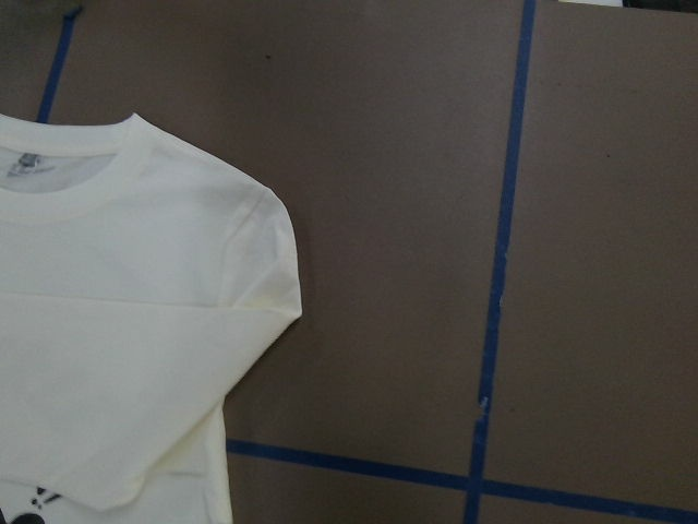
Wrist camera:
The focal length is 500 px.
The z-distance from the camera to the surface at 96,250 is 40.9 cm.
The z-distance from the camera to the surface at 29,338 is 39.6 cm.
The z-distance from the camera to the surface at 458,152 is 41.1 cm.
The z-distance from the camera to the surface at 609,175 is 40.1 cm.
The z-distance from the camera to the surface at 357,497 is 36.6 cm.
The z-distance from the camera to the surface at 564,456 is 36.5 cm.
